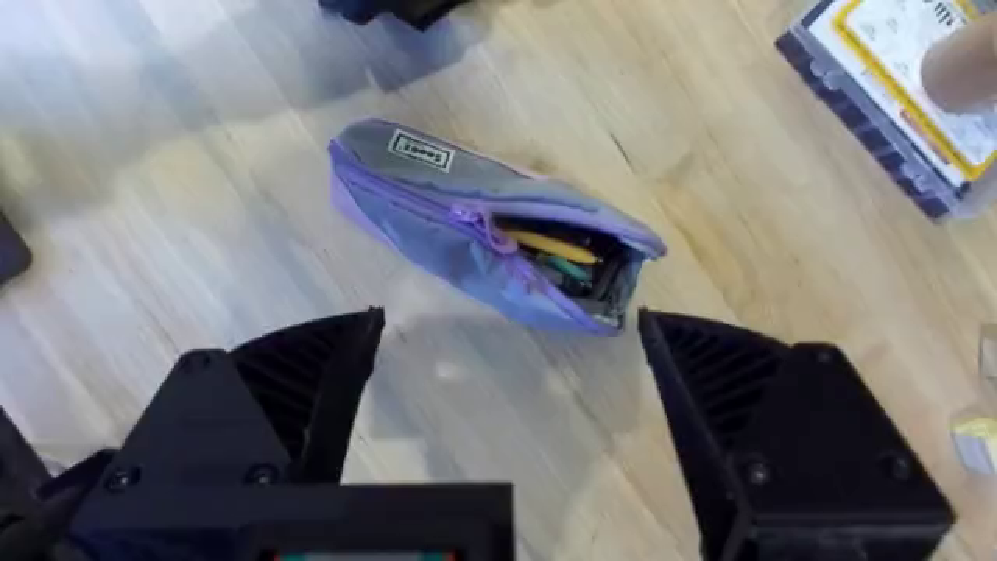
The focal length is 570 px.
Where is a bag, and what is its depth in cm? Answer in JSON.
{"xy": [466, 218], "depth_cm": 31.7}
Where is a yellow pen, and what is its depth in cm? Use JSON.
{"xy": [549, 246], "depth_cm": 36.4}
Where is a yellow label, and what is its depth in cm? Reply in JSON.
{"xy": [902, 78], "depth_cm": 41.4}
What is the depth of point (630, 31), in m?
0.43
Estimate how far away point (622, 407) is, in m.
0.42
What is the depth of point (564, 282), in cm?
37.1
